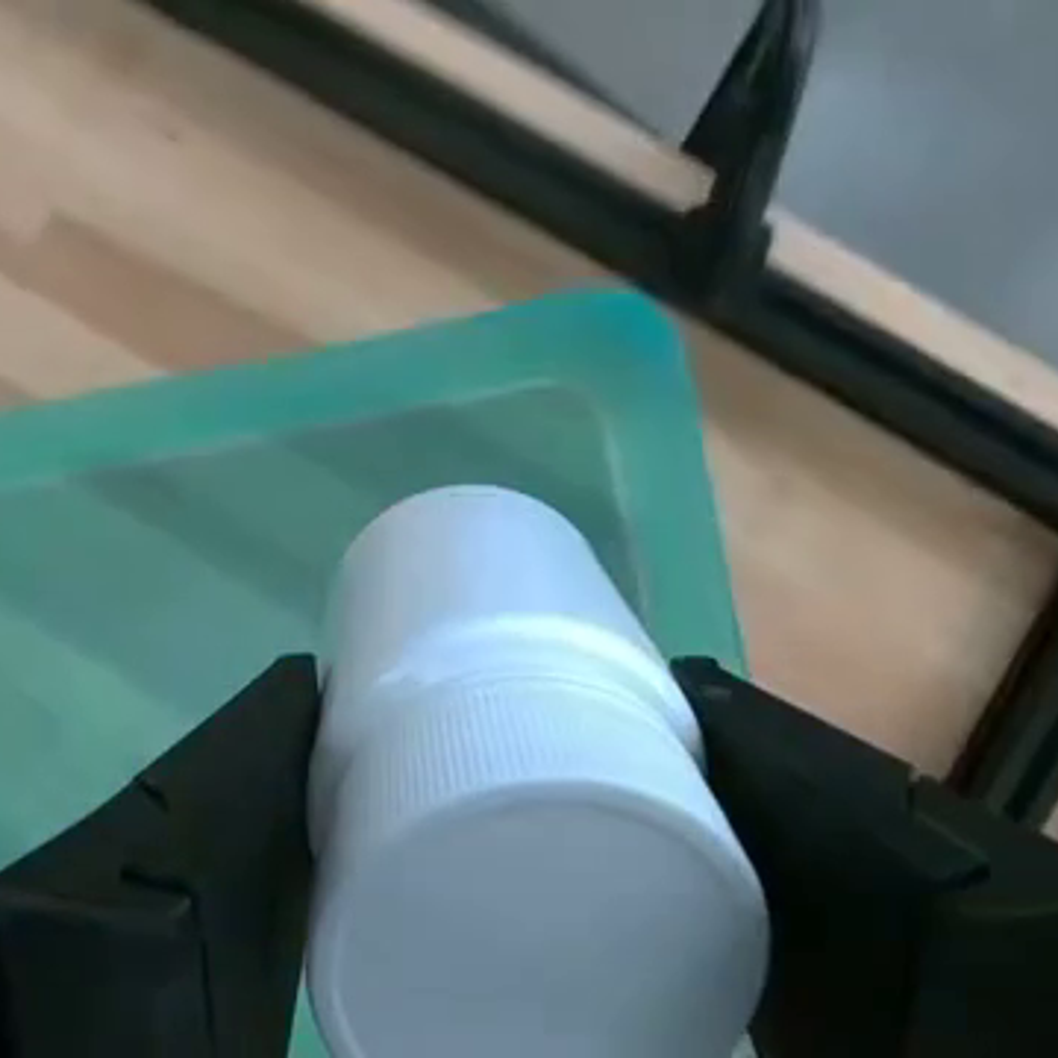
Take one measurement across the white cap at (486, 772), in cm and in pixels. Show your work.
True size ≈ 3.2 cm
Opposite edges: (312, 772), (700, 772)
Size in pixels = 700 − 312 = 388 px
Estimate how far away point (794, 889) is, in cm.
7.5
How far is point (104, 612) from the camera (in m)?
0.29
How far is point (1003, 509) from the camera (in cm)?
28.8
